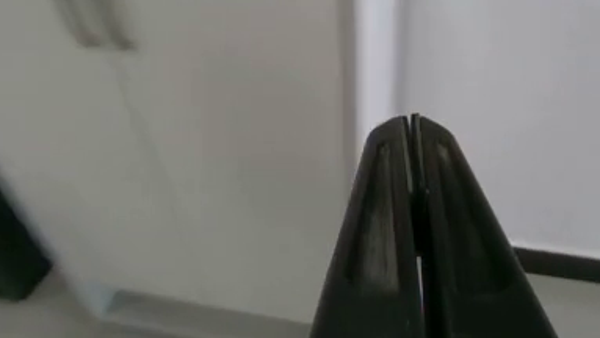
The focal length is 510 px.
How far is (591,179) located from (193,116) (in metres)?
0.683

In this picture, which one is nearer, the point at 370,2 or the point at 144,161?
the point at 370,2

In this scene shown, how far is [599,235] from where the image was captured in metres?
0.952

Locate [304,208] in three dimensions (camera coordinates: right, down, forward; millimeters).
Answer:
(10, 61, 791)

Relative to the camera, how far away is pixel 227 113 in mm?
692

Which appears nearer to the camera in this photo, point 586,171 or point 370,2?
point 370,2

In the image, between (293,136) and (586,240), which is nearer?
(293,136)

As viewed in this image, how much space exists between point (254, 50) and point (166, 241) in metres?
0.476

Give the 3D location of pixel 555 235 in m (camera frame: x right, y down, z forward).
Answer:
(0.520, 0.137, 0.985)

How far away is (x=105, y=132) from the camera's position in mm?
784

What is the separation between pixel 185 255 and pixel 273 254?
181 mm

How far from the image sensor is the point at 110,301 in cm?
117.6

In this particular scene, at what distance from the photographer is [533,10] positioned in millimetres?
677

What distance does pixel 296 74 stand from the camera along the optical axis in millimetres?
616

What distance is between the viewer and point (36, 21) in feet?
2.188

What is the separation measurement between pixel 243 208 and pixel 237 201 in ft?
0.066

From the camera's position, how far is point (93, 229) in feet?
3.261

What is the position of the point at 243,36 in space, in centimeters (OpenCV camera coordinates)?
(-6.2, -15.2, 59.9)

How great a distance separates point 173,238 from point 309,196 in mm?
306

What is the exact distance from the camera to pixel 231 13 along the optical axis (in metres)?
0.582

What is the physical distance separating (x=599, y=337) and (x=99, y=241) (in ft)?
3.161
